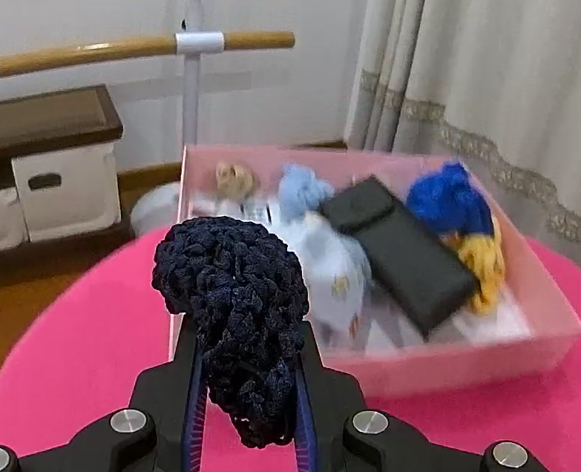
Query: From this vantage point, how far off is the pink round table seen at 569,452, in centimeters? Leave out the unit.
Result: 27.2
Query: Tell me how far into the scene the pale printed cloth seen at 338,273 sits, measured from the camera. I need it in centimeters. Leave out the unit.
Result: 28.8
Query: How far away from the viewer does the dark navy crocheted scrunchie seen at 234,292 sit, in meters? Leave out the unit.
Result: 0.106
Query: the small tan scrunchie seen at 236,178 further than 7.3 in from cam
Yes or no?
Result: yes
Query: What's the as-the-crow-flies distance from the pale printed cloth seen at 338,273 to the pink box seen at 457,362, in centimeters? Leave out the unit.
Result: 10.1
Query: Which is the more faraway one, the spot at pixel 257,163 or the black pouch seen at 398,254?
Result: spot at pixel 257,163
